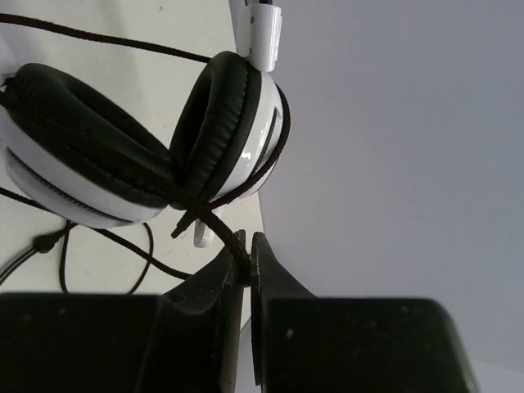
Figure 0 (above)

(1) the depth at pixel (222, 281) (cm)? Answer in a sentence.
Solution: The distance between the camera and pixel (222, 281) comes out to 8.5 centimetres.
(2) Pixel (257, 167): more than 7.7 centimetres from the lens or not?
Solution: yep
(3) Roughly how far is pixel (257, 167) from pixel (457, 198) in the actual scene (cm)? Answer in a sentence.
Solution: The distance of pixel (257, 167) from pixel (457, 198) is about 45.5 centimetres.
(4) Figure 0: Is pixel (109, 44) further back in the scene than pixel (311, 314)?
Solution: yep
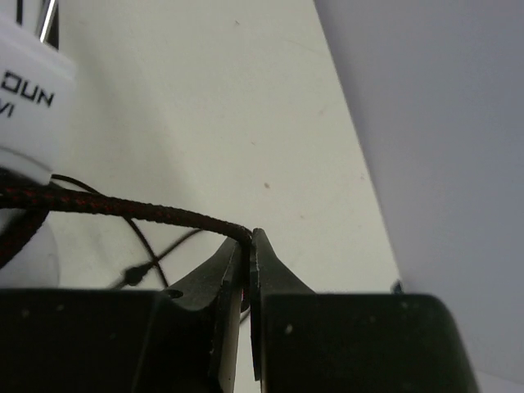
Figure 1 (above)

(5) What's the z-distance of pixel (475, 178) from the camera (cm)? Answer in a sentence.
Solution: The depth of pixel (475, 178) is 44.0 centimetres.
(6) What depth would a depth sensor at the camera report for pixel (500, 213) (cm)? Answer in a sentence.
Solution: In this image, the depth of pixel (500, 213) is roughly 43.5 centimetres.
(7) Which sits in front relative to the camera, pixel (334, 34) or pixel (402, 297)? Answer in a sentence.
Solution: Checking pixel (334, 34) against pixel (402, 297), the one with less depth is pixel (402, 297).
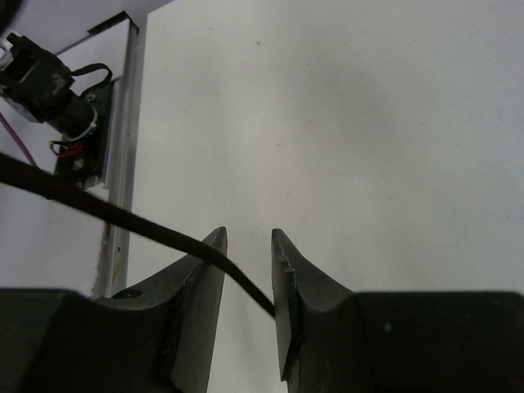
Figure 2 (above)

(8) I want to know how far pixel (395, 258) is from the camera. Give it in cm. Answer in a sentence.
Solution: The photo places pixel (395, 258) at a depth of 27.1 centimetres.
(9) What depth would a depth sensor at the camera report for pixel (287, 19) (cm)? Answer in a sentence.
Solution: The range from the camera to pixel (287, 19) is 47.7 centimetres.
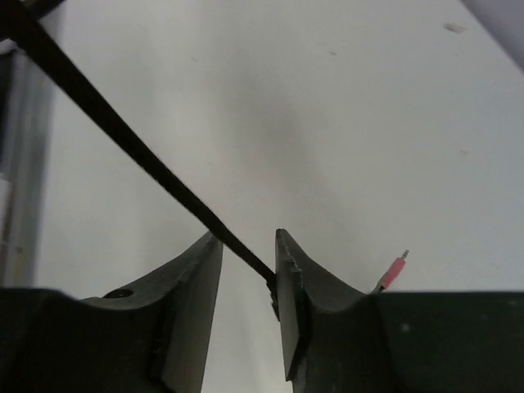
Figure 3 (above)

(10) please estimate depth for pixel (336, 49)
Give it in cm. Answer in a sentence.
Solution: From the lens, pixel (336, 49) is about 51.5 centimetres away.
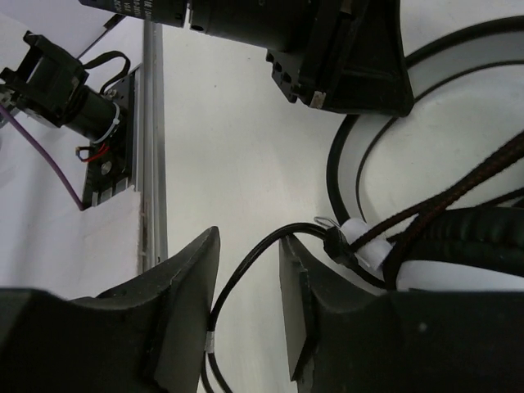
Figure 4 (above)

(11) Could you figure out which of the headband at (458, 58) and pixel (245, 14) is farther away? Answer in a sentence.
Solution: Of the two, the headband at (458, 58) and pixel (245, 14), the farther is the headband at (458, 58).
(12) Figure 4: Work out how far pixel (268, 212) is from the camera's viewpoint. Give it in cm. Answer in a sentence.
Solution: The camera is separated from pixel (268, 212) by 27.3 centimetres.
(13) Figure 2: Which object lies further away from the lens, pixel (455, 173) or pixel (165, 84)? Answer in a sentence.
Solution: Of pixel (455, 173) and pixel (165, 84), the more distant from the viewpoint is pixel (165, 84).
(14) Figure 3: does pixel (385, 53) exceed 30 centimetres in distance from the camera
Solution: yep
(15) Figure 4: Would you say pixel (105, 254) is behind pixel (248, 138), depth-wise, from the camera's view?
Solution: yep
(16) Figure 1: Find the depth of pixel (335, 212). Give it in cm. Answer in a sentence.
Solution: The range from the camera to pixel (335, 212) is 47.3 centimetres.
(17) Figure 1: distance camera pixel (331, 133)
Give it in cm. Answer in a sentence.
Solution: The range from the camera to pixel (331, 133) is 48.3 centimetres.
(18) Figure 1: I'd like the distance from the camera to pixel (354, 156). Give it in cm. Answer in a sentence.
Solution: From where the picture was taken, pixel (354, 156) is about 51.0 centimetres away.
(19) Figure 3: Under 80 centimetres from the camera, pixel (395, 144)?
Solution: yep
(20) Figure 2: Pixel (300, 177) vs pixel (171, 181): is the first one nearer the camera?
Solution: yep
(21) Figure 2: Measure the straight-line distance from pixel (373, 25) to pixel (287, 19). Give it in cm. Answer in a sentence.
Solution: The distance separating pixel (373, 25) and pixel (287, 19) is roughly 13.5 centimetres.
